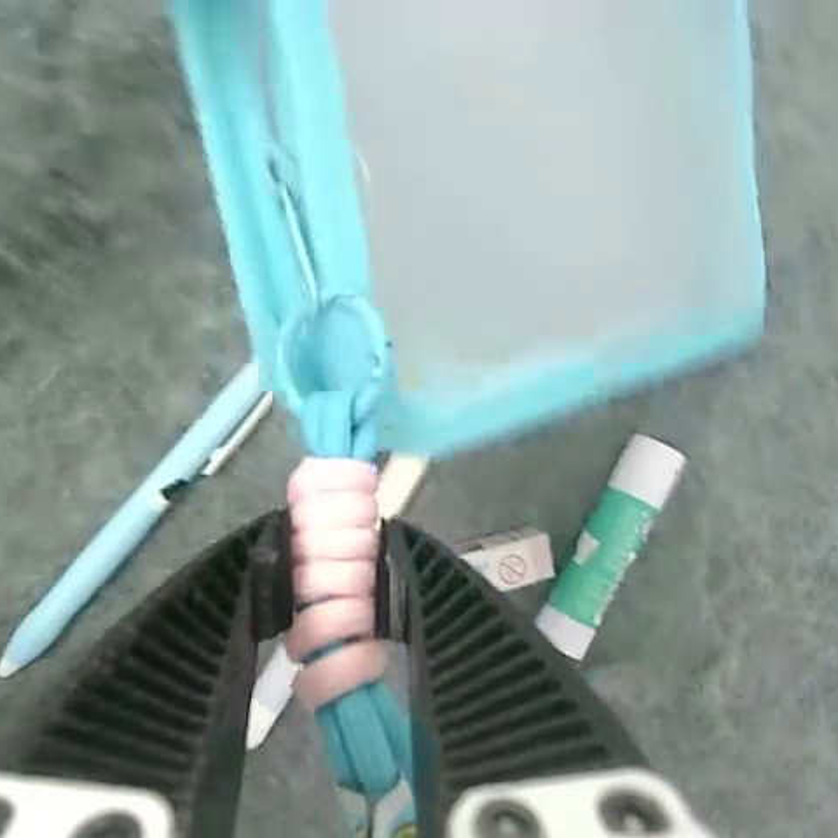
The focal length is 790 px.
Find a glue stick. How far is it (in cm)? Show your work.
Pixel: (606, 547)
Edge pixels: (582, 531), (634, 559)
Apparent size = sqrt((634 - 582)^2 + (559 - 531)^2) = 59 px
Actual size ≈ 2.0 cm
Distance from the camera = focal length * actual size / apparent size = 790 * 2.0 / 59 = 26.8 cm
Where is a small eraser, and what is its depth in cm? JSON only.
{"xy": [501, 563], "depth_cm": 28.3}
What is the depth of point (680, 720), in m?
0.307
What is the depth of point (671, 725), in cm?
30.7
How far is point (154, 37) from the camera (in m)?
0.260
